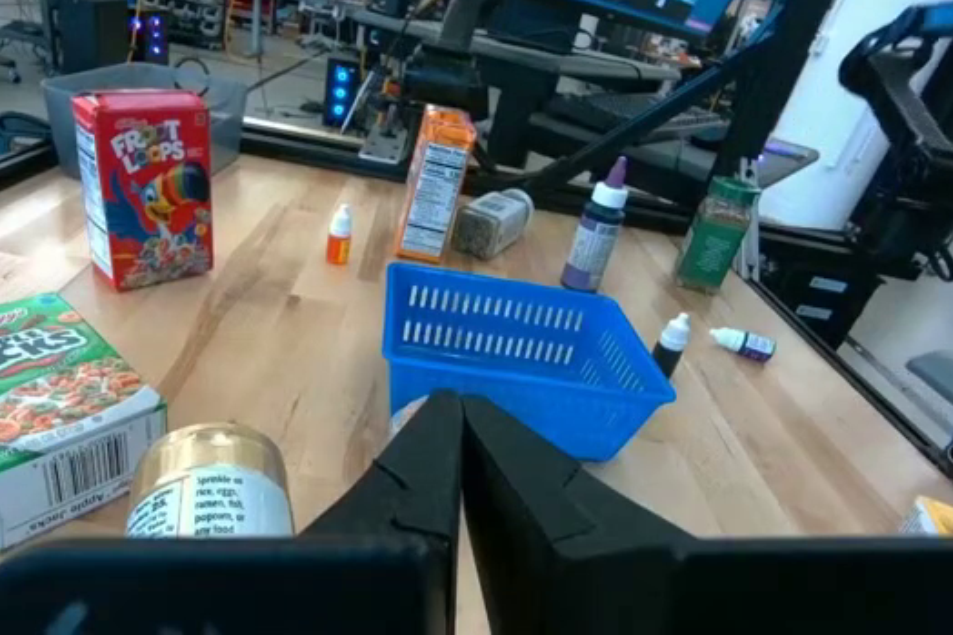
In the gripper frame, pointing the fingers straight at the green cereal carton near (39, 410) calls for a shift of 0.171 metres left and 0.072 metres down.
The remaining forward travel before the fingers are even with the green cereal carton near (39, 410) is 0.129 metres.
